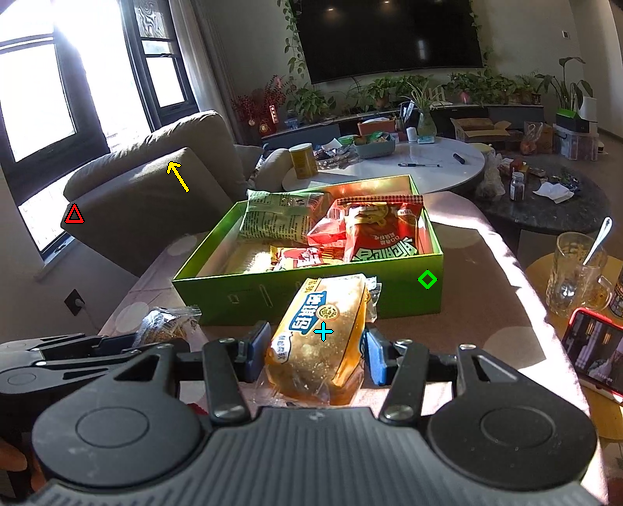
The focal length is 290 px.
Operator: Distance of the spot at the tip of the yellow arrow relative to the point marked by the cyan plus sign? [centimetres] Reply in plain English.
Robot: I'd say 57.2 cm.
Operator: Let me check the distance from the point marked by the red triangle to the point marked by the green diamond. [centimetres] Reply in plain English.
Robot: roughly 88.9 cm
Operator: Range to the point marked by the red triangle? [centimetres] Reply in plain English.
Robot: About 61.7 cm.
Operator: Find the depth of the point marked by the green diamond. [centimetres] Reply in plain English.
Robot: Around 23.5 cm.
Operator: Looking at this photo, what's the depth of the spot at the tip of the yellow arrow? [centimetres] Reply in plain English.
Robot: I'd estimate 54.1 cm.
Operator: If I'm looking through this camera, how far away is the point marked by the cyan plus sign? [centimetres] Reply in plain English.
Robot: Close to 12.4 cm.
